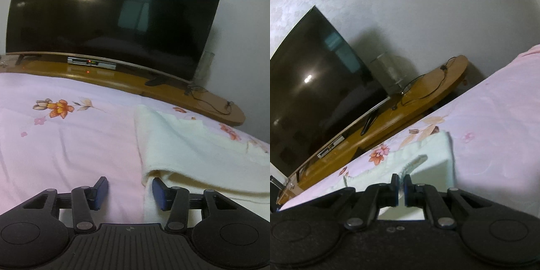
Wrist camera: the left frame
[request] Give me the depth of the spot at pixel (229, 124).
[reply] 26.9 in
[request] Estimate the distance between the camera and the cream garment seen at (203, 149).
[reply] 9.2 in
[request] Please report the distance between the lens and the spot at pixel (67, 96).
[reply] 10.2 in
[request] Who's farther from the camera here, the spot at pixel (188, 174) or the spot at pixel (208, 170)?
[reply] the spot at pixel (208, 170)
